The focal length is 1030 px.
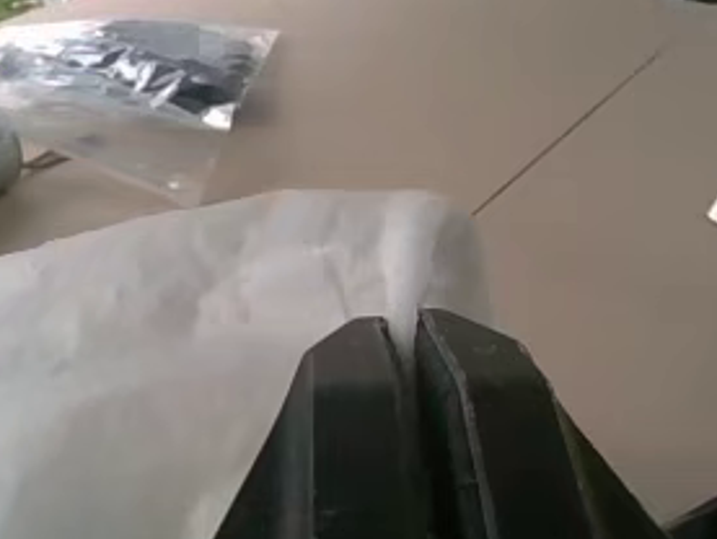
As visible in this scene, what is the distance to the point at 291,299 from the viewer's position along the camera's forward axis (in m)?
0.12

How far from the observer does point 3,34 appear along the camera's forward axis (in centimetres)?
54.7

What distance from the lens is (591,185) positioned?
42.2cm

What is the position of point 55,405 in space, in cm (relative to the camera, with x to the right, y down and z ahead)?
(-3.2, 1.4, 10.7)

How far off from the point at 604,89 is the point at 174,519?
1.517ft

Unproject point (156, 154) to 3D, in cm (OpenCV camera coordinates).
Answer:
(-8.9, -5.1, 44.8)

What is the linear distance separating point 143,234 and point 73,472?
4.2cm

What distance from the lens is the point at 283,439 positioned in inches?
2.93

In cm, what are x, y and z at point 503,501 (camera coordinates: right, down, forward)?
(0.9, 1.5, 6.6)

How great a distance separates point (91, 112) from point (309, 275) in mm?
364

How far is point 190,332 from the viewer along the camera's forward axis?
0.12 meters

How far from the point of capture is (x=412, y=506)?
0.220 feet

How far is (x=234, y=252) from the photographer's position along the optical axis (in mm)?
124

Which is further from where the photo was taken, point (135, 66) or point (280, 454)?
point (135, 66)

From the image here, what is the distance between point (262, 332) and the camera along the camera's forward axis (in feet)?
0.37

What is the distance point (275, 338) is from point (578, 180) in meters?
0.33

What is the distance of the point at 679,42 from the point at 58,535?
556 millimetres

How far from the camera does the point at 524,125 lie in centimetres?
47.6
